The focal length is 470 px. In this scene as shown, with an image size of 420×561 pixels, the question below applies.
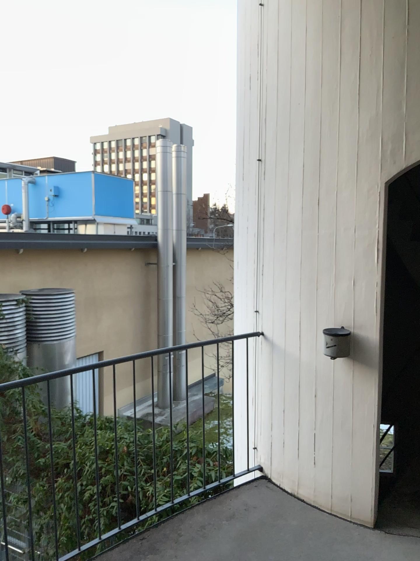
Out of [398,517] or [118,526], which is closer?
[118,526]

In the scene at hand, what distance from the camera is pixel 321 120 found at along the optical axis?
9.16 ft

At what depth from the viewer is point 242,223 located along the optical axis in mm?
3598

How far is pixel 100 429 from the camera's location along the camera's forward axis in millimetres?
2547

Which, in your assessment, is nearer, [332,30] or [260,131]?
[332,30]

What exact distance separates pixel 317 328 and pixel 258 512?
118 centimetres

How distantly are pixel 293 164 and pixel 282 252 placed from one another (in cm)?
56

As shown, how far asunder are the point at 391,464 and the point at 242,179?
7.99 feet

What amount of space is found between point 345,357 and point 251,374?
867 millimetres

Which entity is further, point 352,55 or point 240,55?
point 240,55

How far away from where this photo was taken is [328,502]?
2.87m

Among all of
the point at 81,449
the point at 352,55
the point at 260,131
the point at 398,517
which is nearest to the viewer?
the point at 81,449

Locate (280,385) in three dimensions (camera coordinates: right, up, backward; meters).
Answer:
(0.47, -0.74, -3.13)

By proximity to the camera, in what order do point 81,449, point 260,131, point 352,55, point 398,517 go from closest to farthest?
point 81,449, point 352,55, point 398,517, point 260,131

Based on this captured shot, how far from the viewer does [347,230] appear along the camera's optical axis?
8.93 feet

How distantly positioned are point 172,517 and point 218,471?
0.43m

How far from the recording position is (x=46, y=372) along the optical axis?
2273 mm

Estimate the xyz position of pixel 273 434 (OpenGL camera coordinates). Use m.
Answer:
(0.44, -1.08, -3.19)

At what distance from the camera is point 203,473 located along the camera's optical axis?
304cm

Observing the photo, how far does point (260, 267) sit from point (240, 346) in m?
0.63

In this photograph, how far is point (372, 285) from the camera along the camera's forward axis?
2660 mm

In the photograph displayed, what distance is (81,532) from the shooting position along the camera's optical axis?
2465 millimetres

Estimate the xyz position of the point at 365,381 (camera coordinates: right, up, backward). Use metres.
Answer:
(0.91, -0.62, -2.73)
